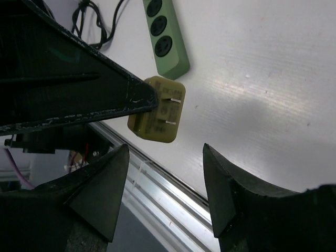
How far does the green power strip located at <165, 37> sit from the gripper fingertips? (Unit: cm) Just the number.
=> 24.4
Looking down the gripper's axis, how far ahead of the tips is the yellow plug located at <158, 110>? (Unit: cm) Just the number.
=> 0.9
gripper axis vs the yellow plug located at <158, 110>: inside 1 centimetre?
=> No.
